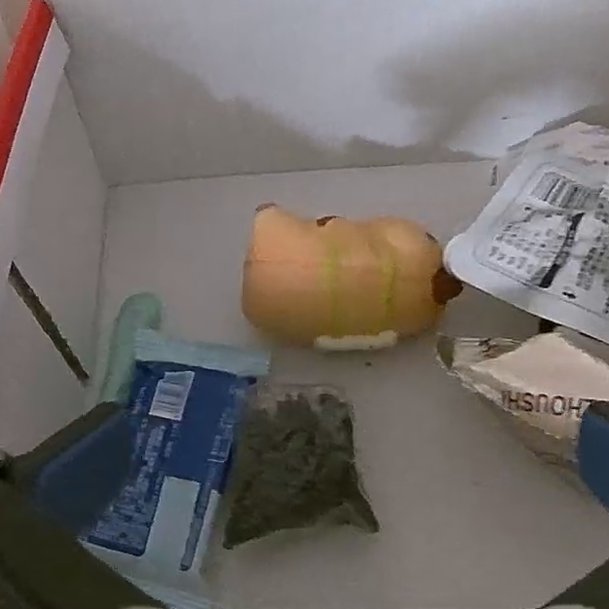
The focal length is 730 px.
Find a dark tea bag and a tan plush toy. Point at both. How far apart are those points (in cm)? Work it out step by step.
Dark tea bag: at (301, 465), depth ≈ 22.7 cm
Tan plush toy: at (340, 285), depth ≈ 24.2 cm
Difference across the image ≈ 5.9 cm
Depth difference = 24.2 - 22.7 = 1.5 cm
Distance = sqrt(difference across the image^2 + depth difference^2) = sqrt(5.9^2 + 1.5^2) = 6.1 cm
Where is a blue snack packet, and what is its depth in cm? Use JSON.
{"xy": [170, 465], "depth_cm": 23.0}
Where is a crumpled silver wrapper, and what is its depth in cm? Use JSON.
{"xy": [569, 387], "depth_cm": 21.8}
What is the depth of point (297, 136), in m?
0.309
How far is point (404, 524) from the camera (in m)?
0.233
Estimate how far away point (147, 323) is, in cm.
27.2
